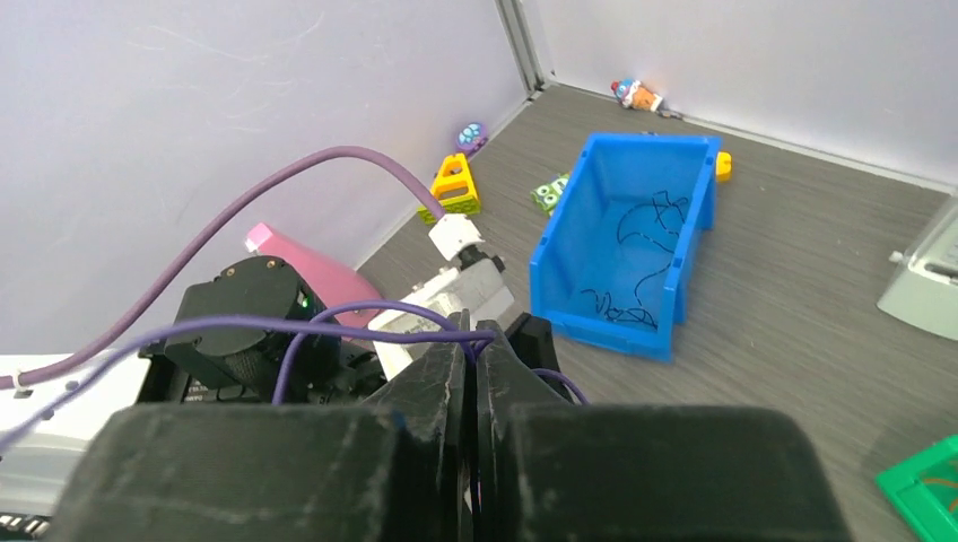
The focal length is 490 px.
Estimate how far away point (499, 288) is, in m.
0.216
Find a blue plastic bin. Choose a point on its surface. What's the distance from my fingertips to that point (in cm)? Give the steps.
Where the fingertips would meet: pixel (471, 328), depth ≈ 14.9 cm
Blue plastic bin: pixel (614, 256), depth ≈ 62.1 cm
Forward = object depth − fingertip depth = 62.1 − 14.9 = 47.2 cm
Right of the fingertips ≈ 17.1 cm
Down from the fingertips ≈ -3.7 cm
Total distance = √(forward² + right² + down²) = √(47.2² + 17.1² + (-3.7)²) = 50.3 cm
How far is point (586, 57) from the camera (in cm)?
79.8
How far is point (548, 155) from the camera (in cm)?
77.7
